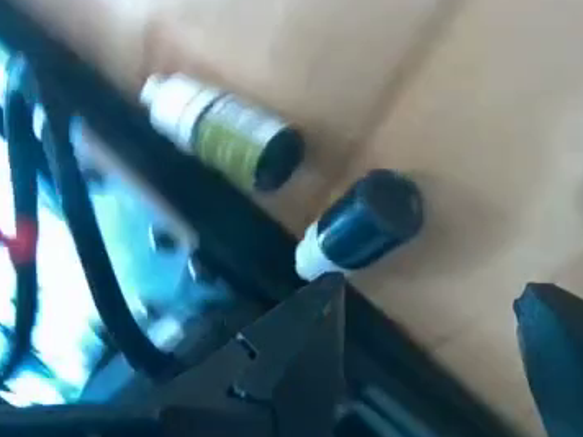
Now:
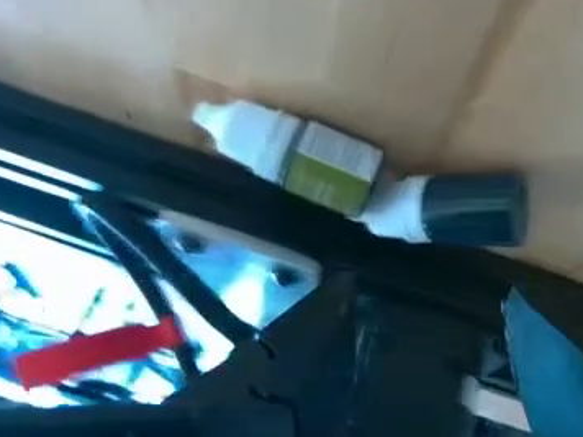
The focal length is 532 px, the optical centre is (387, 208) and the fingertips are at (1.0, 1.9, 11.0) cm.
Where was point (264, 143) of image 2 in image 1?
[184, 105]
